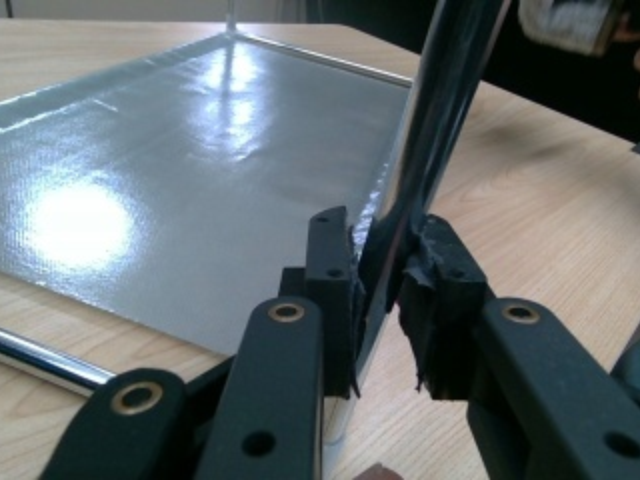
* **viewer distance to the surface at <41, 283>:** 0.187 m
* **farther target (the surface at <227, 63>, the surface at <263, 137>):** the surface at <227, 63>
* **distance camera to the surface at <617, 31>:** 0.340 m
